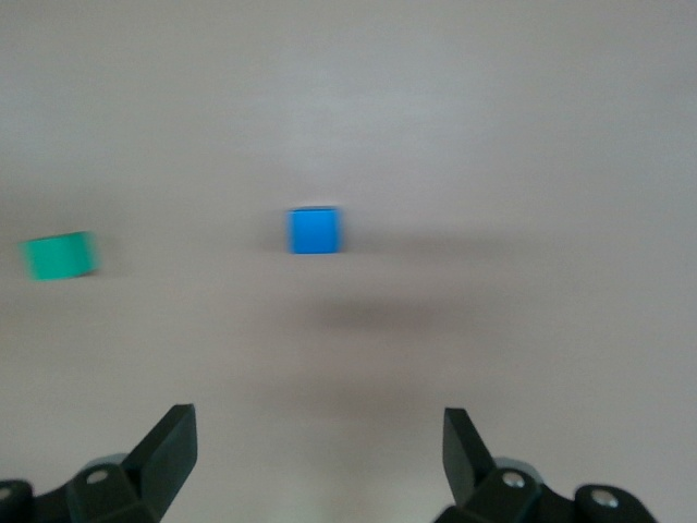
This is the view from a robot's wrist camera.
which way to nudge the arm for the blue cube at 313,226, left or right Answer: Left, as far as I can tell.
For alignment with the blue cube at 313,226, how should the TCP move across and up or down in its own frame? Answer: You'd move 29 mm to the left and 65 mm up.
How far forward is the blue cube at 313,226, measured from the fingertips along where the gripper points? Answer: Around 315 mm to go.
